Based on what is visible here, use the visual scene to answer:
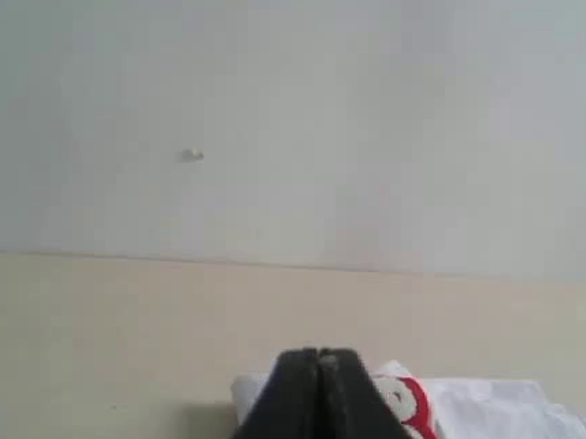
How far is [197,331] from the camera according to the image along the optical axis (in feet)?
2.07

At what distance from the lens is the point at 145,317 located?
63.0 centimetres

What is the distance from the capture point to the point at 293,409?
0.304ft

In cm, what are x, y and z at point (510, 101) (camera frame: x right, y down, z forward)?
(24.0, -13.0, 74.1)

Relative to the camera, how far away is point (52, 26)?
58.0 centimetres

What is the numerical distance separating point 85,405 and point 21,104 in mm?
272

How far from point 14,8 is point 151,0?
0.11m

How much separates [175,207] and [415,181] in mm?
270

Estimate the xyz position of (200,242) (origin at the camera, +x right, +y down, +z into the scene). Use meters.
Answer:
(-0.100, 0.025, 0.730)

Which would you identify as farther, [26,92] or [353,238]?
[353,238]

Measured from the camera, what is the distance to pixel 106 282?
670 mm

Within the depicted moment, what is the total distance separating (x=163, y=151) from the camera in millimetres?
665

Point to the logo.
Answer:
(411, 417)

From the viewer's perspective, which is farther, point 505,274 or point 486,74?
point 505,274

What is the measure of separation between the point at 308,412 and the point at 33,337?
1.749ft

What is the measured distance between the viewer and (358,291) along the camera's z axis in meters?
0.76

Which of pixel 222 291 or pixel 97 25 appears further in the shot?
pixel 222 291

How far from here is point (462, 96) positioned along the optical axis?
720mm
